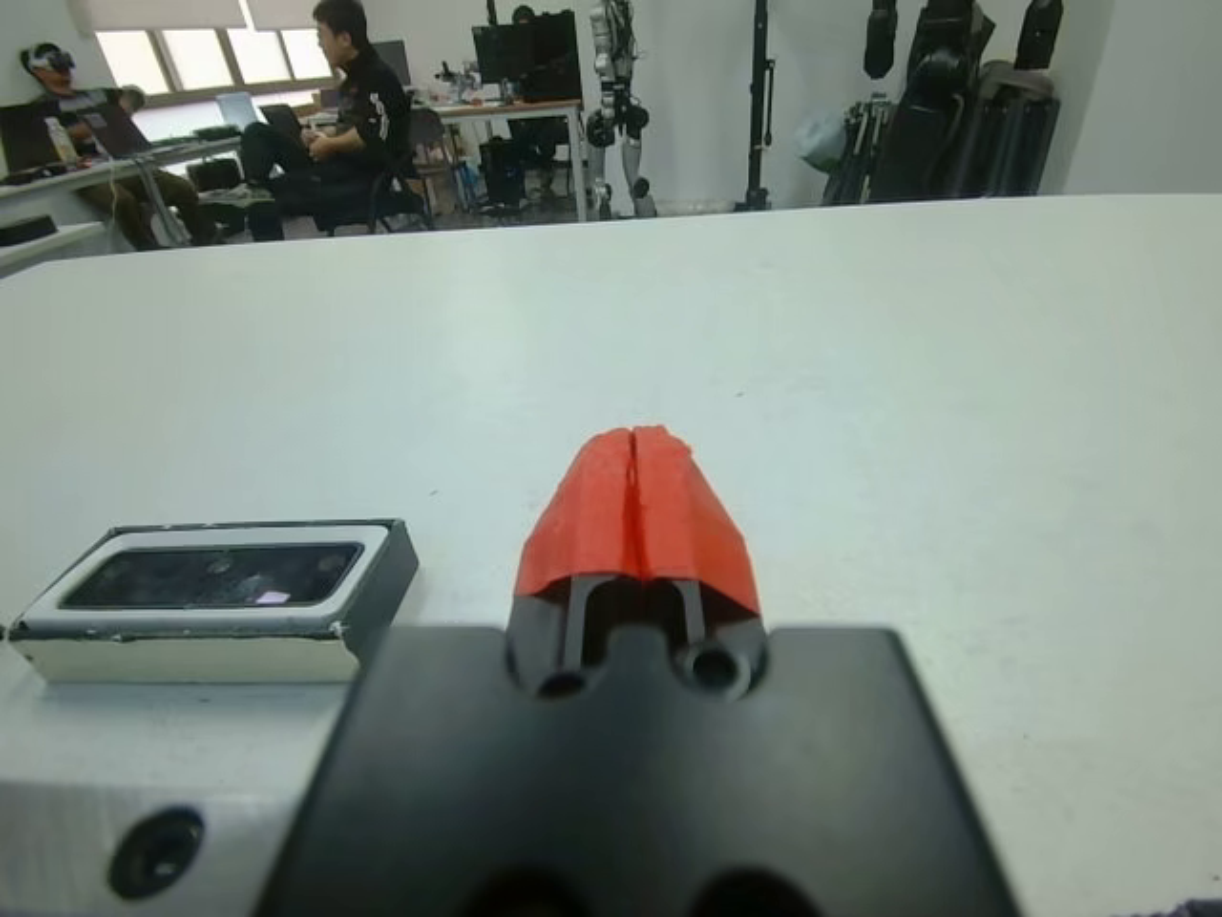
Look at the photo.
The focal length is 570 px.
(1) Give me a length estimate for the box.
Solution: 4.1 inches
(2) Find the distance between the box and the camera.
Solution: 6.1 inches
